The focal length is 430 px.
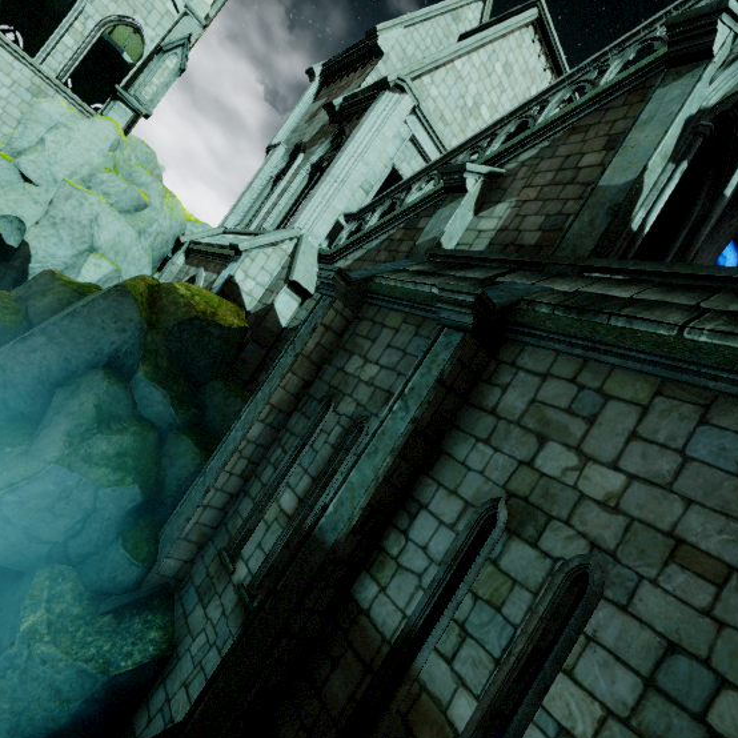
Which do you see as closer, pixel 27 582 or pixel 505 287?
pixel 505 287

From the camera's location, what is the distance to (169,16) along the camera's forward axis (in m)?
20.3

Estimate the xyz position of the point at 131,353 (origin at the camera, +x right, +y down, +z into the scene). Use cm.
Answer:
(-449, -28, 797)

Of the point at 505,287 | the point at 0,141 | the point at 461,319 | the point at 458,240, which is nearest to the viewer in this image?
the point at 461,319

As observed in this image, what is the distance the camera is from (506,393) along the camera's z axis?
4975 millimetres

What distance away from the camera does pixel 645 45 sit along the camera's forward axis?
7931mm

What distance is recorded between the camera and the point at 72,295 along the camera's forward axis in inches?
335

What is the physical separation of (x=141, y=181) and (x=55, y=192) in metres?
2.91

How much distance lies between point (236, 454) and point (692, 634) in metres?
6.11

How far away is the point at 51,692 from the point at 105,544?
195 cm

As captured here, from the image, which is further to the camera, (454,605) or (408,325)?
(408,325)

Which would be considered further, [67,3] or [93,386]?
[67,3]

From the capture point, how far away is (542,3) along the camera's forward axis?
14.7 m

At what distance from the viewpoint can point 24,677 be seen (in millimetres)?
5355

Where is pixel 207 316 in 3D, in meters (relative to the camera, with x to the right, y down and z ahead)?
(-3.47, -1.11, 9.09)

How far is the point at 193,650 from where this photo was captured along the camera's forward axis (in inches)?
239

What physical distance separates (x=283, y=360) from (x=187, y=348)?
2718mm

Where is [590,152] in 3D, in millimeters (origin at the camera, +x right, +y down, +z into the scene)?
(3814, -3714, 7539)

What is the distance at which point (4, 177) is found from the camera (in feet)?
47.0

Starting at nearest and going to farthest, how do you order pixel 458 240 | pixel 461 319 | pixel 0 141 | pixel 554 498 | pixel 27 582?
pixel 554 498 < pixel 461 319 < pixel 27 582 < pixel 458 240 < pixel 0 141

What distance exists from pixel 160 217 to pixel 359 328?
1233 centimetres

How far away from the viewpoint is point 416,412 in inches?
193

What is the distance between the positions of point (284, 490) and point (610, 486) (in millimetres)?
4569
